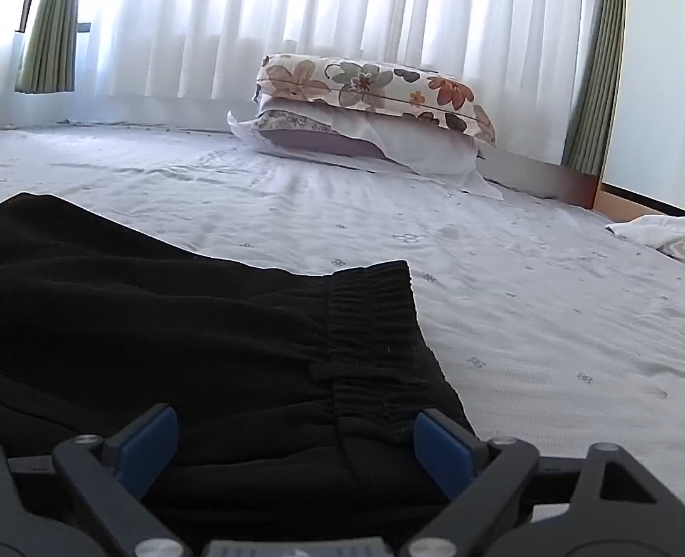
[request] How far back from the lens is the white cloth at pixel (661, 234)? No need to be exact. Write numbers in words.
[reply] One thousand fifty-three millimetres.
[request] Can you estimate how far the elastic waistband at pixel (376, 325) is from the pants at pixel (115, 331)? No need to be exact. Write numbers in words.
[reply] One hundred twenty-nine millimetres.
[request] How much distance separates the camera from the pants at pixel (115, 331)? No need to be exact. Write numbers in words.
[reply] One hundred ninety-six millimetres.
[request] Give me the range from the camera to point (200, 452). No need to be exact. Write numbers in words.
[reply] One hundred forty-one millimetres.
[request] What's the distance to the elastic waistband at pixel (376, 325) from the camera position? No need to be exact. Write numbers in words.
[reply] Two hundred forty-four millimetres.
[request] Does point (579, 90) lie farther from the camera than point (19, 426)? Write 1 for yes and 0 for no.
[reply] 1
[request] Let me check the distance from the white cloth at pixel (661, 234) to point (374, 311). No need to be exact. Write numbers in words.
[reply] One thousand one hundred sixty-eight millimetres.
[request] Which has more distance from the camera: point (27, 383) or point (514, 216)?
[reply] Point (514, 216).
